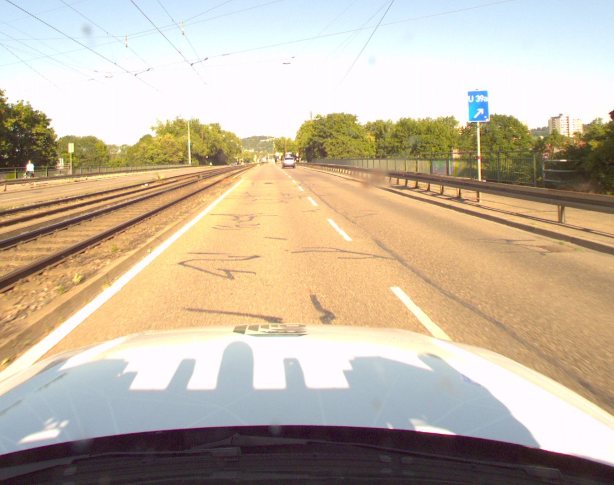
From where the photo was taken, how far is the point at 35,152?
124ft

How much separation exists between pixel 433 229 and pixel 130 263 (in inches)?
239

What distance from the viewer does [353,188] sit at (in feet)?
68.2

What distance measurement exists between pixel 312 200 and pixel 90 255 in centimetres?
963

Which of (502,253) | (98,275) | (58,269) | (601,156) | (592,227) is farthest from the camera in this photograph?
(601,156)

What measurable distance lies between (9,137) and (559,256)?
1672 inches

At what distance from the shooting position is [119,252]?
672 cm

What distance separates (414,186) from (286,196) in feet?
17.8

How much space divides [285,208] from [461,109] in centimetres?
590

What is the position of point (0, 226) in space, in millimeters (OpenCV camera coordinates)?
(-6903, -317, 9455)

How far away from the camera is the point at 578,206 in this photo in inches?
347

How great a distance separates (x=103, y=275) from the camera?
5413 mm

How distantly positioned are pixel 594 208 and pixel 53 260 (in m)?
8.97

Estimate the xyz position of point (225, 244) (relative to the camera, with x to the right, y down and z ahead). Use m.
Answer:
(-1.49, 0.03, 7.99)

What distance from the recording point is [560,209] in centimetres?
951

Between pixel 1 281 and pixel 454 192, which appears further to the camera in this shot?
pixel 454 192

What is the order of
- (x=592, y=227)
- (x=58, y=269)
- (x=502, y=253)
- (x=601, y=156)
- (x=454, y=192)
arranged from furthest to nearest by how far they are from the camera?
1. (x=454, y=192)
2. (x=601, y=156)
3. (x=592, y=227)
4. (x=502, y=253)
5. (x=58, y=269)

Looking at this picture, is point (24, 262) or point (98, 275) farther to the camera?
point (24, 262)

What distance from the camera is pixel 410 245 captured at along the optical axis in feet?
26.4

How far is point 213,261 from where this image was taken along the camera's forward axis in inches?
266

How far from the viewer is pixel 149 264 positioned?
6515 millimetres

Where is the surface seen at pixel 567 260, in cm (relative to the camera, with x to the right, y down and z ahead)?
(361, 19, 680)
